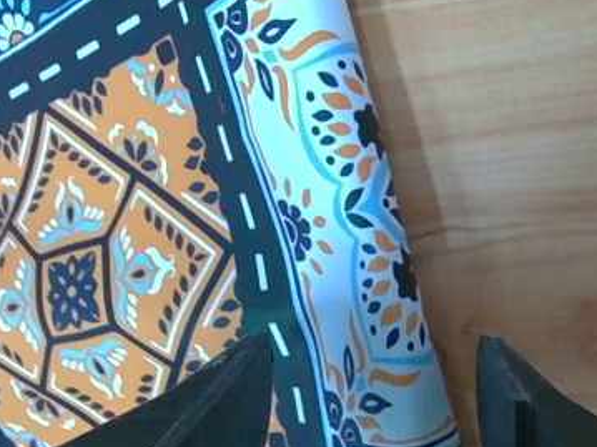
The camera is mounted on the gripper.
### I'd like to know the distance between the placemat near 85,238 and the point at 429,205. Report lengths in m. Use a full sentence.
The straight-line distance between the placemat near 85,238 and the point at 429,205 is 0.096 metres.

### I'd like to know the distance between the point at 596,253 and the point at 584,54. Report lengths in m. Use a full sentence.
The straight-line distance between the point at 596,253 and the point at 584,54 is 0.038 metres.

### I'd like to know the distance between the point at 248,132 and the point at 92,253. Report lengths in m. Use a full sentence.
The straight-line distance between the point at 248,132 and the point at 92,253 is 0.064 metres.

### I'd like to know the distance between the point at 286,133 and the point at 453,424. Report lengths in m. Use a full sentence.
The straight-line distance between the point at 286,133 and the point at 453,424 is 0.069 metres.

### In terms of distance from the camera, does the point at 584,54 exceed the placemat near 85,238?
no

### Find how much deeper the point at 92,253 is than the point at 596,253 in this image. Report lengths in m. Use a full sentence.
Relative to the point at 596,253, the point at 92,253 is further back by 0.065 metres.

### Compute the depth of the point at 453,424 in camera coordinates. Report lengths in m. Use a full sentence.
Relative to the camera, the point at 453,424 sits at a depth of 0.142 metres.

